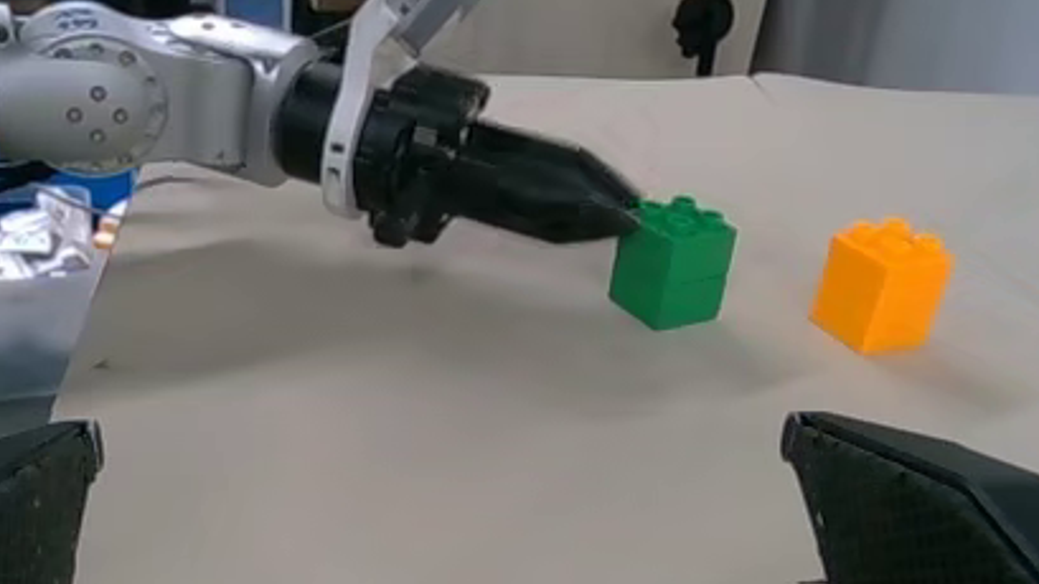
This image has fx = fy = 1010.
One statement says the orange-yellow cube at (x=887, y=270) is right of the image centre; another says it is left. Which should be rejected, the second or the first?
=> the second
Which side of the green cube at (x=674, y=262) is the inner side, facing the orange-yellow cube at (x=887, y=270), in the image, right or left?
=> right
